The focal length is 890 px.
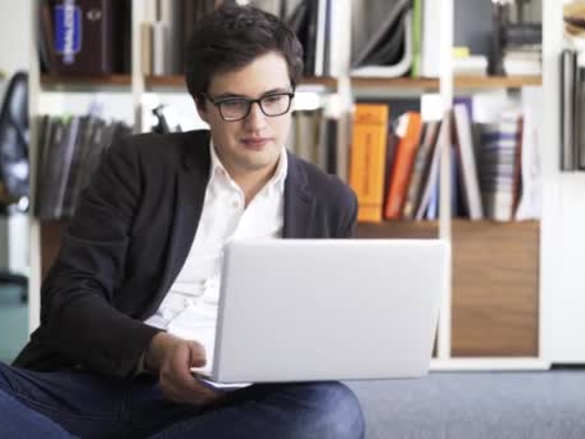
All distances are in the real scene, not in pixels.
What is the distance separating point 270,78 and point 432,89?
4.81 feet

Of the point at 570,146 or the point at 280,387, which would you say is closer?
the point at 280,387

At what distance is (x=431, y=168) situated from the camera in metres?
2.63

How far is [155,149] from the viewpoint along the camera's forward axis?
55.4 inches

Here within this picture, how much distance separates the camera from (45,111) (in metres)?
2.73

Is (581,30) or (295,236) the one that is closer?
(295,236)

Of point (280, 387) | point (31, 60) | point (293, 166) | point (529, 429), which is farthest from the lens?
point (31, 60)

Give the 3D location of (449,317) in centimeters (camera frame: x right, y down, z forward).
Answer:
(48, 30, 269)

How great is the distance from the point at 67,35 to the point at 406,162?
1.05 meters

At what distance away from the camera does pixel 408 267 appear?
1.05 meters

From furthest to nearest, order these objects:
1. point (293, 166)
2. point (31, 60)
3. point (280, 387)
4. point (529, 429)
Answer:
point (31, 60) > point (529, 429) > point (293, 166) > point (280, 387)

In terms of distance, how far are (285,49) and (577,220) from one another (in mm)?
1585

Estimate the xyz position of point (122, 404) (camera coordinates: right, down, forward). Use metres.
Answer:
(-0.24, 0.26, 1.27)

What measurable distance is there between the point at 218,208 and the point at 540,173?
149 centimetres

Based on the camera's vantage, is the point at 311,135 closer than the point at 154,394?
No

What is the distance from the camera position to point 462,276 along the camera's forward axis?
8.81 feet

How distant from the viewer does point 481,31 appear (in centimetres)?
281

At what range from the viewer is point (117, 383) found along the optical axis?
1.30m

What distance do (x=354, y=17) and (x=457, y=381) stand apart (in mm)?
1136

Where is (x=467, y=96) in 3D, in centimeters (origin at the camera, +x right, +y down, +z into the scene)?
(56, -39, 284)

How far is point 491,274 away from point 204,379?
5.52 ft

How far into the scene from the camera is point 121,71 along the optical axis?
8.71ft

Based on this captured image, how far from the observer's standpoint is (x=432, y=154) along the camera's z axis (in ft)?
8.65
